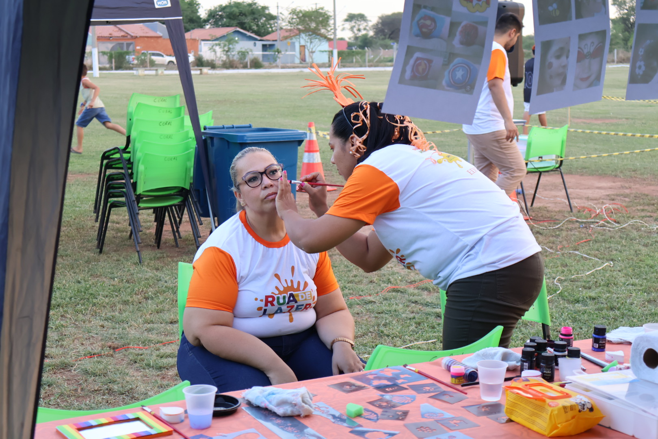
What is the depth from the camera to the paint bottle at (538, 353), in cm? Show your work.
Edges: (538, 339), (538, 369)
Real size across the view ≈ 9.0 cm
Size in the image = 369 - 339 = 30 px
Focal length ≈ 650 px
Distance from the camera = focal length · real size / size in the image = 650 · 9.0 / 30 = 195.0 cm
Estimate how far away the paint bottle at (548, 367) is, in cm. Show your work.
Edges: (547, 352), (547, 381)
Real size across the view ≈ 8.3 cm
Size in the image = 381 - 352 = 29 px
Distance from the camera = focal length · real size / size in the image = 650 · 8.3 / 29 = 186.0 cm
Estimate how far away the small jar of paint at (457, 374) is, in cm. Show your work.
Edges: (457, 365), (457, 384)
Real size across the view ≈ 5.4 cm
Size in the image = 384 - 365 = 19 px
Distance from the camera = focal length · real size / size in the image = 650 · 5.4 / 19 = 184.7 cm
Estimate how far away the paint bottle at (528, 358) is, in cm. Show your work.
Edges: (528, 342), (527, 370)
Real size across the view ≈ 8.2 cm
Size in the image = √((528 - 527)² + (370 - 342)²) = 28 px
Distance from the camera = focal length · real size / size in the image = 650 · 8.2 / 28 = 190.4 cm
